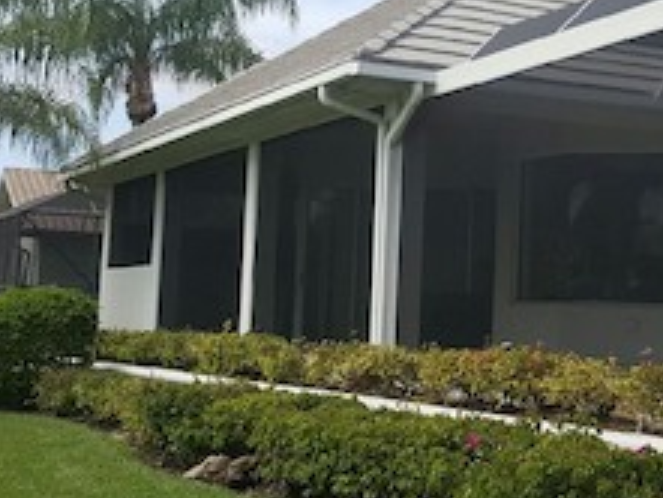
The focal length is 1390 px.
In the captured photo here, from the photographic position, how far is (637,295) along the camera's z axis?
40.4 ft

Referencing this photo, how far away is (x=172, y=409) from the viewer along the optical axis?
9701 mm

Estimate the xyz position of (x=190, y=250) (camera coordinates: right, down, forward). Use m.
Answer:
(-1.64, 0.01, 17.28)

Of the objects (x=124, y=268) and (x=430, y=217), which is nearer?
(x=430, y=217)

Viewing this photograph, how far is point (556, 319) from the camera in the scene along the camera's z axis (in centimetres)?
1263

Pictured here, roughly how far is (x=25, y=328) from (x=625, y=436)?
9.07 m

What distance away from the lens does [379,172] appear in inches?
439

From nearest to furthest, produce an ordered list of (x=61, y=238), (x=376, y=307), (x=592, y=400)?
(x=592, y=400) → (x=376, y=307) → (x=61, y=238)

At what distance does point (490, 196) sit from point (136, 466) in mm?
4860

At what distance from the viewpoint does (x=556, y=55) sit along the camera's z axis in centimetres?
868

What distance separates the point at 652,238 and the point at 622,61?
93.7 inches

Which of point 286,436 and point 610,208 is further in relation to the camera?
point 610,208

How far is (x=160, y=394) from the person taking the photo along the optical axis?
32.7 feet

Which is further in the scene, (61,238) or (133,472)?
(61,238)

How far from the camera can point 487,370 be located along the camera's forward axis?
8.51 metres

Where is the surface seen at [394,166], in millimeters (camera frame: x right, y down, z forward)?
(502, -650, 11025)

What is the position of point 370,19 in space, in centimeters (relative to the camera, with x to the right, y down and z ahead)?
(41, -236, 1441)

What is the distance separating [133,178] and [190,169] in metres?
2.68

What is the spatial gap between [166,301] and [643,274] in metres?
7.09

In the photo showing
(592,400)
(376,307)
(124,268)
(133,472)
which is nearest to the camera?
(592,400)

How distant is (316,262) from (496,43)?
4256 mm

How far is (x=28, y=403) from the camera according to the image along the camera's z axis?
1521 centimetres

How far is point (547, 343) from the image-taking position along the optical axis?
41.6 feet
